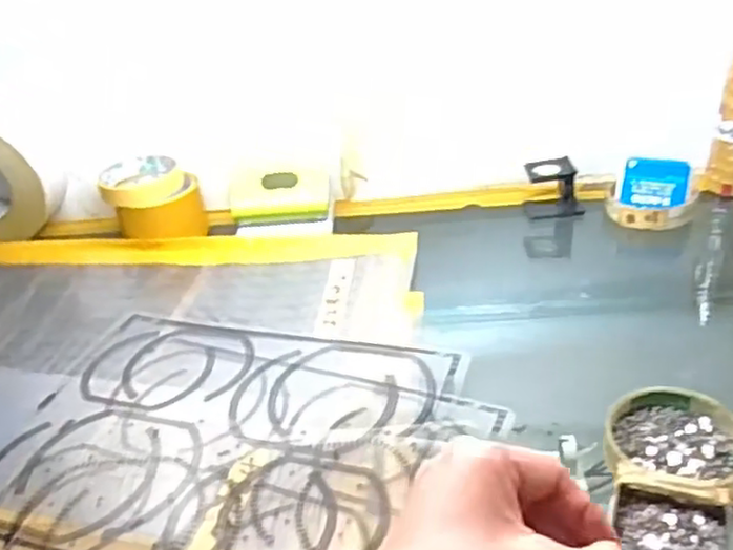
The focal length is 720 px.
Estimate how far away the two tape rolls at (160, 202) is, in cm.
76.4
